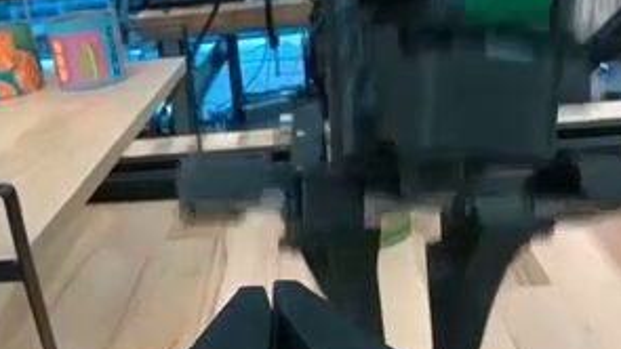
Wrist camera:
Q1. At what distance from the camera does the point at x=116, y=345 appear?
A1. 0.466 m

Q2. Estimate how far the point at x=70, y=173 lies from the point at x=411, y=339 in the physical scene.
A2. 0.247 m

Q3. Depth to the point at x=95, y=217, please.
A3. 0.671 m

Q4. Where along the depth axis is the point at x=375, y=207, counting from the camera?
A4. 0.256 m

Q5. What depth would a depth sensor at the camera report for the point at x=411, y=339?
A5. 0.464 m

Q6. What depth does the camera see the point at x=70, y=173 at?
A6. 0.375 m

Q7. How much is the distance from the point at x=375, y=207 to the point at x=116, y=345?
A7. 0.286 m

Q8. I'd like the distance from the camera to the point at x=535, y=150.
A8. 0.220 m

